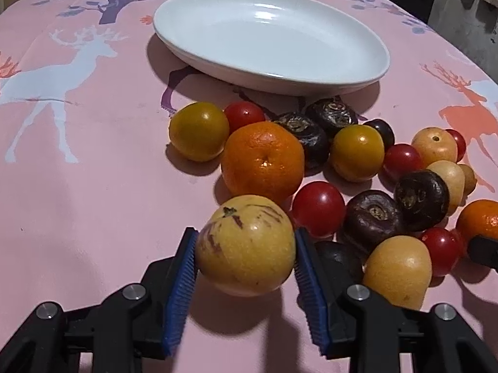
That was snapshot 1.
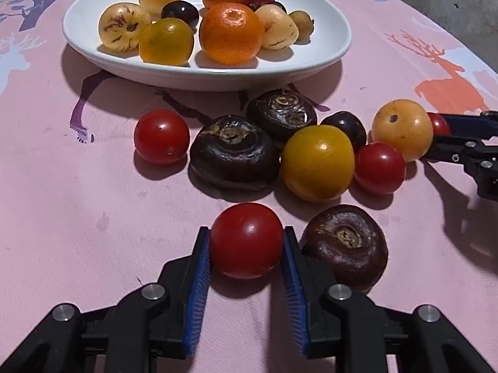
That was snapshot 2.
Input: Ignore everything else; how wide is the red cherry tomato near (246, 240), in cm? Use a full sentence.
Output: The true width of the red cherry tomato near (246, 240) is 2.7 cm.
